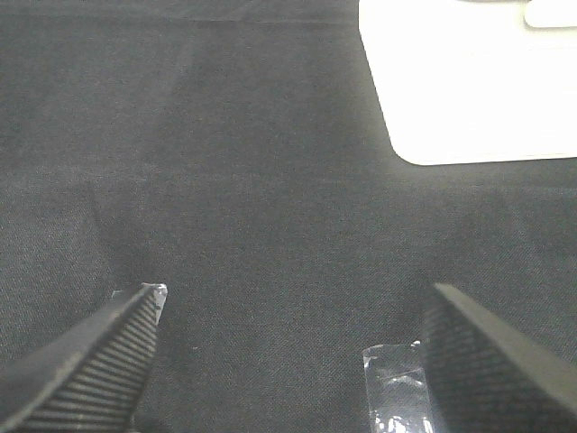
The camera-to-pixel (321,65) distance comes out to 0.594m.
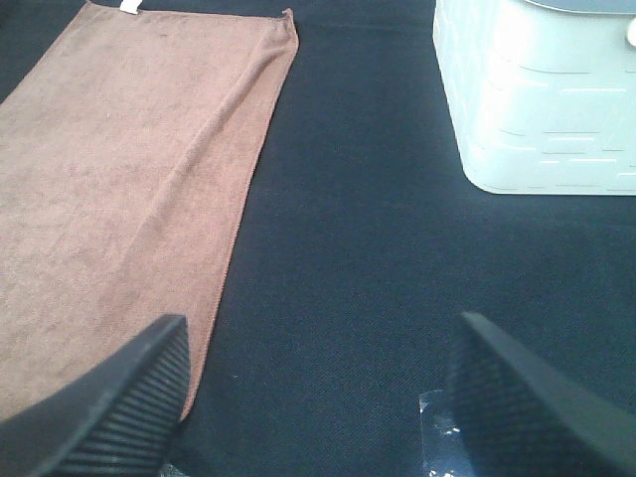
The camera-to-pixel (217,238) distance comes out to 0.443m.
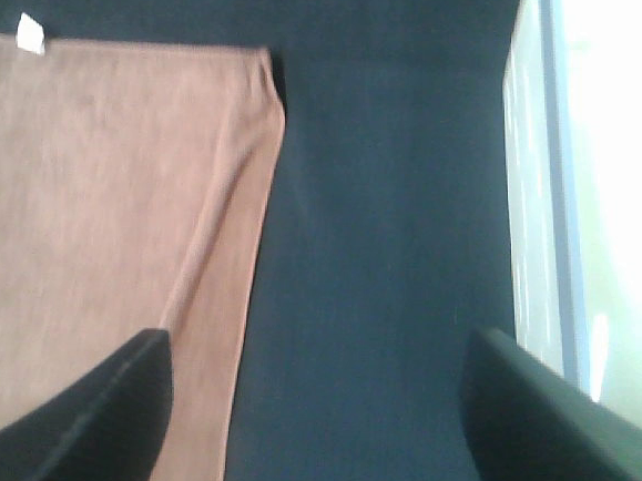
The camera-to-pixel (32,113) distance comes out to 0.506m.
